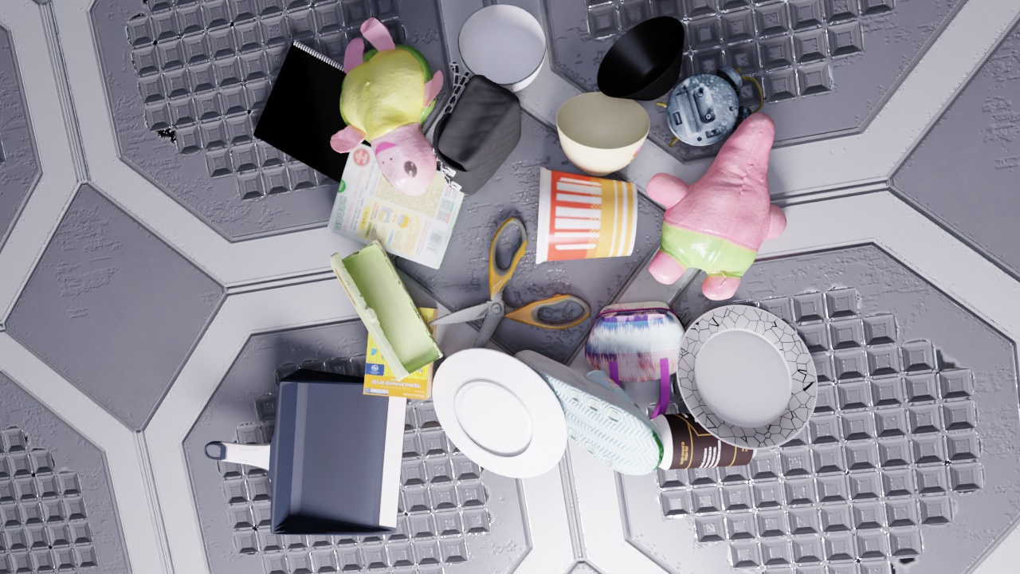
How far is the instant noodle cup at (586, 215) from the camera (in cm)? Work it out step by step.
Endpoints: (537, 215), (637, 215)
Physical span ≈ 12.9 cm
Apparent span = 637 − 537 = 100 px
Focal length ≈ 730 px
Depth = focal length × physical span ÷ apparent span = 730 × 12.9 ÷ 100 = 94.2 cm
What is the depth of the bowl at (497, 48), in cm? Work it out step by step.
Endpoints: (512, 5), (512, 92)
Physical span ≈ 11.3 cm
Apparent span = 92 − 5 = 87 px
Depth = focal length × physical span ÷ apparent span = 730 × 11.3 ÷ 87 = 94.8 cm
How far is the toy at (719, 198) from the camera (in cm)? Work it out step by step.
Endpoints: (732, 133), (732, 297)
Physical span ≈ 20.6 cm
Apparent span = 297 − 133 = 164 px
Depth = focal length × physical span ÷ apparent span = 730 × 20.6 ÷ 164 = 91.7 cm
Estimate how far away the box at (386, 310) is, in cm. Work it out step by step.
Endpoints: (353, 253), (420, 369)
Physical span ≈ 18.1 cm
Apparent span = √((420 − 353)² + (369 − 253)²) = 134 px
Depth = focal length × physical span ÷ apparent span = 730 × 18.1 ÷ 134 = 98.6 cm
